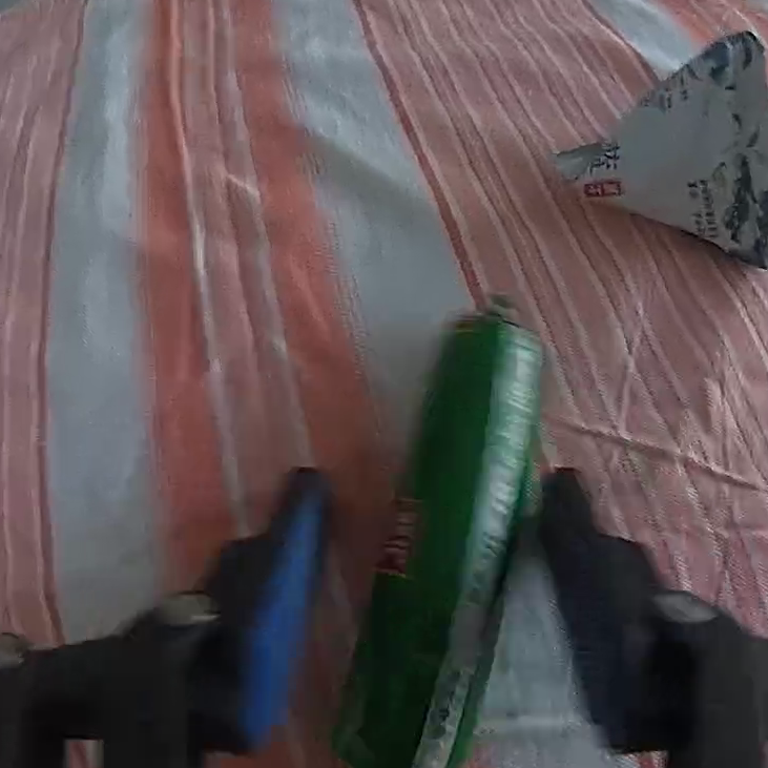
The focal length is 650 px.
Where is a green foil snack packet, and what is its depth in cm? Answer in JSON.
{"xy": [455, 566], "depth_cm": 10.0}
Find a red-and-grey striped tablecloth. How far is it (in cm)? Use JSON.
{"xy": [56, 230], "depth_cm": 15.9}
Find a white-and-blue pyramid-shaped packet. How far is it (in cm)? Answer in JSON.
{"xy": [702, 157], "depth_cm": 13.8}
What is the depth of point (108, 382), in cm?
13.7
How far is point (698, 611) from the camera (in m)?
0.073
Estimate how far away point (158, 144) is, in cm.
17.4
